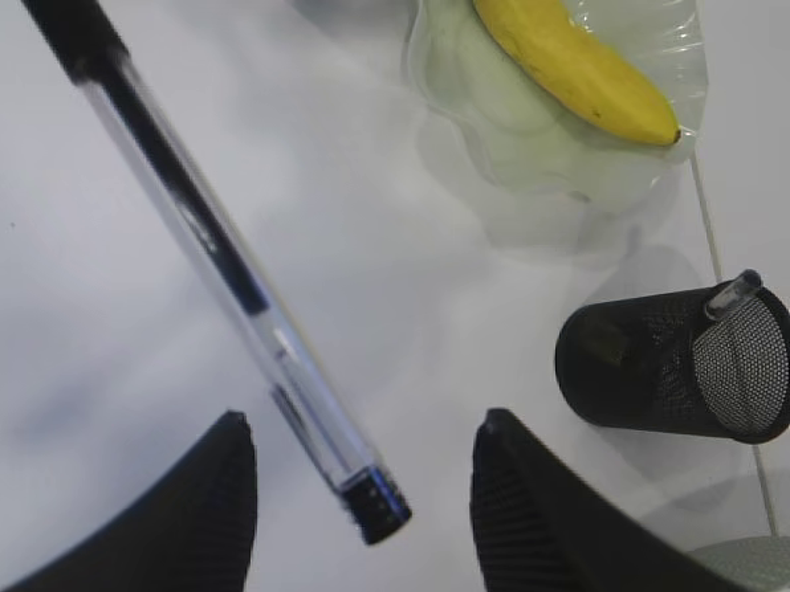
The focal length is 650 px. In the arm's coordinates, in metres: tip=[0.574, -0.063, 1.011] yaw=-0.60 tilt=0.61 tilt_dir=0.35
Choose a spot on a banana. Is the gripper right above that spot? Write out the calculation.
Banana: pixel (579, 69)
Spot straight below the gripper: (185, 368)
Error right in the picture ≈ 0.232 m
Error up in the picture ≈ 0.178 m
Picture right, in the arm's axes = (cos(yaw), sin(yaw)) = (cos(-0.60), sin(-0.60)) = (0.825, -0.565)
Picture up, in the arm's axes = (-sin(yaw), cos(yaw)) = (0.565, 0.825)
Move = error right × picture right + error up × picture up = 0.232 × (0.825, -0.565) + 0.178 × (0.565, 0.825) = (0.292, 0.016) m
New position = tip + move = (0.574, -0.063) + (0.292, 0.016) = (0.866, -0.047) m
Distance to move = √(0.292² + 0.016²) = 0.292 m
Lined up (within 0.02 m)? 0.292 ≥ 0.02, so no
